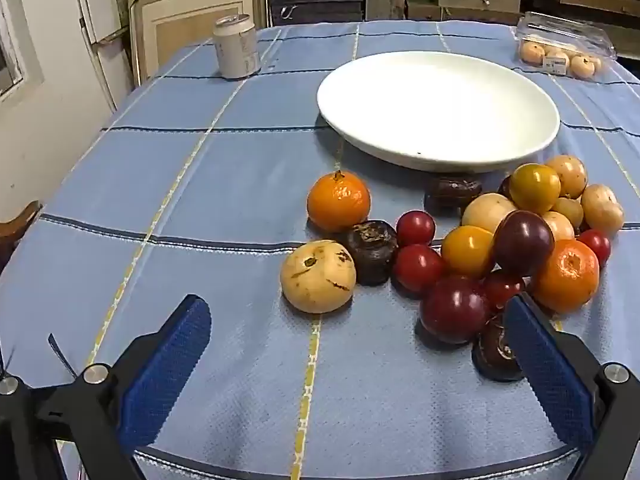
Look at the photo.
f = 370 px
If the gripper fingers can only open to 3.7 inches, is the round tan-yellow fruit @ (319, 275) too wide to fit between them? Nope.
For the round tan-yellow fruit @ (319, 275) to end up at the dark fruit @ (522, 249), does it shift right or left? Right.
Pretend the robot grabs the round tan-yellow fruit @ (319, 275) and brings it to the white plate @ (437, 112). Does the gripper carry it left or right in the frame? Right.
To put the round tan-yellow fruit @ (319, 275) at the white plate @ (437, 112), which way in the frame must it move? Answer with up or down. Up.
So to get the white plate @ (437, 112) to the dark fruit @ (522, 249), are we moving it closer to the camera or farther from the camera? Closer.
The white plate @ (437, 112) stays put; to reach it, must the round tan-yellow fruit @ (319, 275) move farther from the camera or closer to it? Farther.
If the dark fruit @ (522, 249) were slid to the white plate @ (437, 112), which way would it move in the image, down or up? Up.
